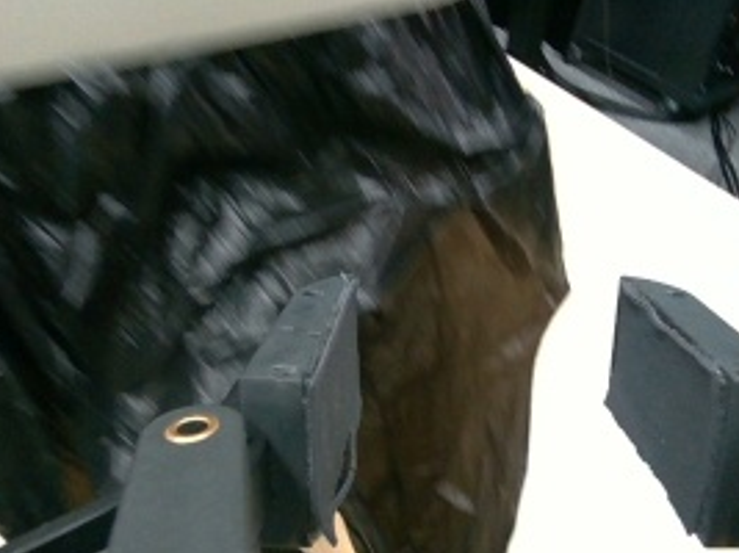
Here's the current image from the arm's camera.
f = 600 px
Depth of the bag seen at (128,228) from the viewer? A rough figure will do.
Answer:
Around 13 centimeters.
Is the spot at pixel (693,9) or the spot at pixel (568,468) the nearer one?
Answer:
The closer one is the spot at pixel (568,468).
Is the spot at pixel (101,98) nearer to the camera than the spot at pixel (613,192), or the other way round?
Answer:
The spot at pixel (101,98) is closer.
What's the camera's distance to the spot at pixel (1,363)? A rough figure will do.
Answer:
13 centimeters from the camera.
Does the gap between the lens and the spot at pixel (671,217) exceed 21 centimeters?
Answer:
yes
